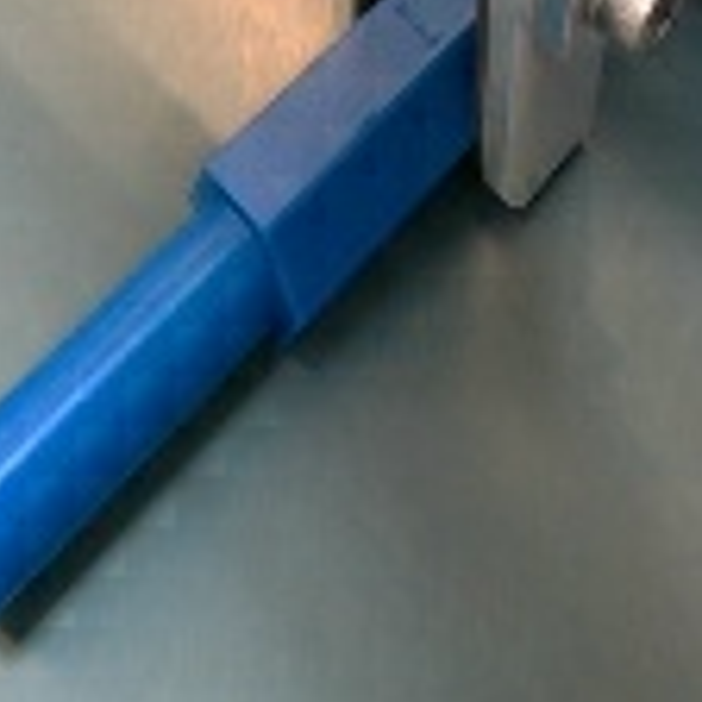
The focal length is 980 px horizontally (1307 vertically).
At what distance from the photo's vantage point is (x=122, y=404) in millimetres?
122

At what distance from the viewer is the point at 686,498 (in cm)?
12.4

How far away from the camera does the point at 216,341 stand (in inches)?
5.03

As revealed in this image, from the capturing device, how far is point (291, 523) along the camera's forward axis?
12.5 cm

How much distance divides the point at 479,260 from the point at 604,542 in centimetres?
3.6

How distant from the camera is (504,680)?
0.379 ft

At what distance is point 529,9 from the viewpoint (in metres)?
0.122

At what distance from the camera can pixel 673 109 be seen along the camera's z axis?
15.1 centimetres

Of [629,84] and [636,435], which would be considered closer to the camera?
[636,435]

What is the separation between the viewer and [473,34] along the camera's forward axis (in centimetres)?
14.0

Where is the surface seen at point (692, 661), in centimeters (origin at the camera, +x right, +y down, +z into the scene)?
(4.1, 2.8, 11.5)

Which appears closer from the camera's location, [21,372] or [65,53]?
[21,372]

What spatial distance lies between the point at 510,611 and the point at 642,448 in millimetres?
25

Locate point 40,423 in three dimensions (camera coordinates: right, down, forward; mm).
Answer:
(-37, 6, 119)

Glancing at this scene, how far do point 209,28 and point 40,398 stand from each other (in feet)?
0.201

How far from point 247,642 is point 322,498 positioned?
16 mm

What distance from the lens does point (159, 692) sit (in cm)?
11.7

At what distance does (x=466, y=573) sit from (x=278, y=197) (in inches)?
1.70

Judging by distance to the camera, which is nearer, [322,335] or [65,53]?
[322,335]

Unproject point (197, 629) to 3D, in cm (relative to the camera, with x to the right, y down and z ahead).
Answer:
(-1.8, 2.5, 11.9)
